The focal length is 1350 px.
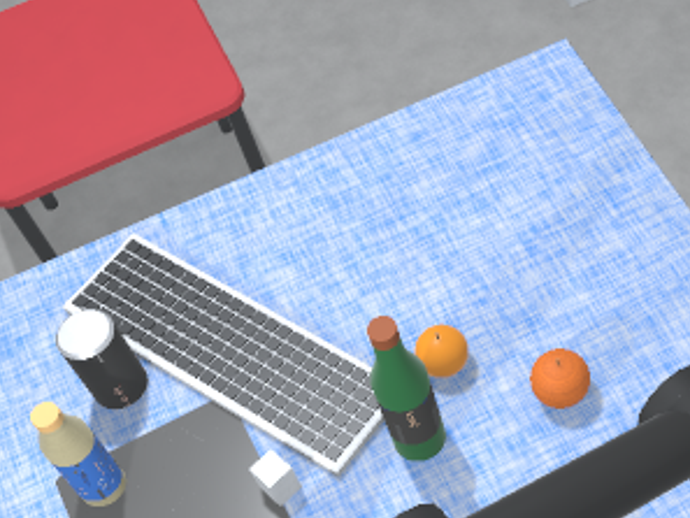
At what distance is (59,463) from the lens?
4.824 feet

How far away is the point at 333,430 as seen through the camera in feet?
5.018

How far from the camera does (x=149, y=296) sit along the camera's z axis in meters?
1.694

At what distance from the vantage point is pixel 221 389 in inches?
62.73

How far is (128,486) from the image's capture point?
5.125 feet

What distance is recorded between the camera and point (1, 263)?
9.052ft

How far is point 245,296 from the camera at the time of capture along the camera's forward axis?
1.670 m

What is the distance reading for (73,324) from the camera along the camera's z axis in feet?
5.111
